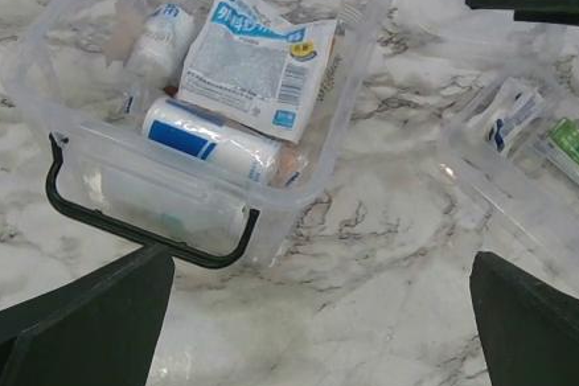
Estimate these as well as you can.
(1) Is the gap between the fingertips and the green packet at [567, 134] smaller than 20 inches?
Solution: yes
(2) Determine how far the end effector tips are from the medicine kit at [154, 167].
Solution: approx. 5.3 inches
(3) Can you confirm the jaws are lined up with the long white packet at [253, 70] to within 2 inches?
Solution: no
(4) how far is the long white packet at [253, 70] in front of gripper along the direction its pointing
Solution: approx. 8.5 inches
